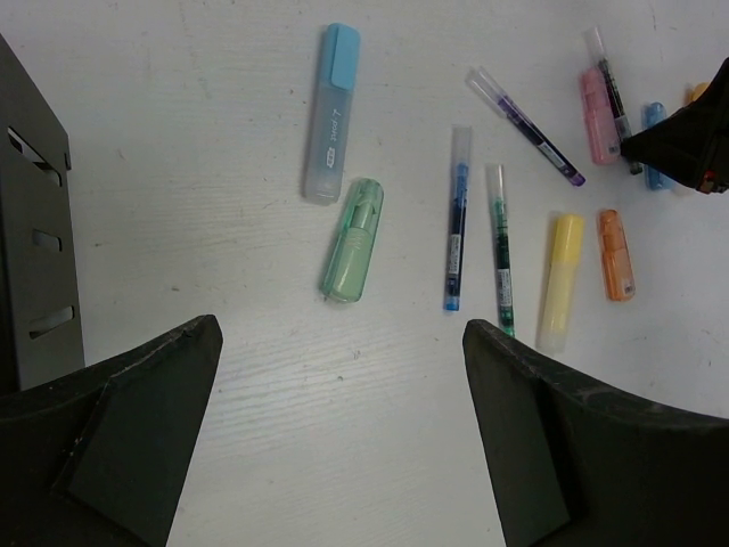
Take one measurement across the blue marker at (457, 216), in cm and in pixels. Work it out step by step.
Real size ≈ 14.3 cm
Edges: (453, 310), (462, 127)
Size in the image = √((462 - 453)² + (310 - 127)²) = 183 px
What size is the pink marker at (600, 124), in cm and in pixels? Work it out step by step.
Real size ≈ 8.5 cm
Edges: (590, 69), (608, 163)
Size in the image = √((608 - 590)² + (163 - 69)²) = 96 px
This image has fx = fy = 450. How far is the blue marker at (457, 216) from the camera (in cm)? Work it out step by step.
Depth = focal length · real size / size in the image = 450 · 14.3 / 183 = 35.2 cm
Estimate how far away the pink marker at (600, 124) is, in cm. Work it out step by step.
Depth = focal length · real size / size in the image = 450 · 8.5 / 96 = 39.8 cm
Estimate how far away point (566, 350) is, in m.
0.397
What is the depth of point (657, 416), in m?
0.067
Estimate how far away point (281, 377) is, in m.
0.290
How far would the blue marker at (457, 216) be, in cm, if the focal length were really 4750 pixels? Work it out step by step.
Depth = focal length · real size / size in the image = 4750 · 14.3 / 183 = 371.2 cm
